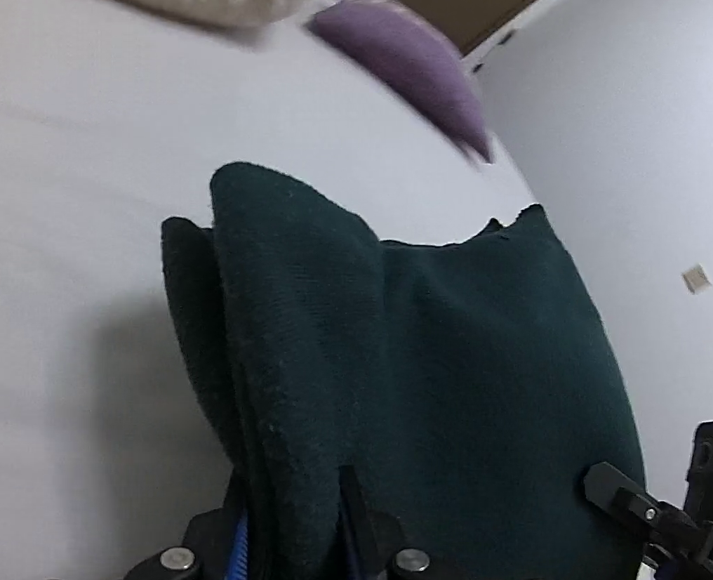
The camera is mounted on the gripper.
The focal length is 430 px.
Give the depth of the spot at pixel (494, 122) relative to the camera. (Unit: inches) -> 84.1 in
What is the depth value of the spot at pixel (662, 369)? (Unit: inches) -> 47.9 in
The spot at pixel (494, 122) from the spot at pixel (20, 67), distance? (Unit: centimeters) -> 229.5 cm
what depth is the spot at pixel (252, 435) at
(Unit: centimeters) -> 10.0 cm
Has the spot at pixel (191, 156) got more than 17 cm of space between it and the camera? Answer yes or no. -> Yes
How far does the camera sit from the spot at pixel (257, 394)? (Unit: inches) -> 4.0 in
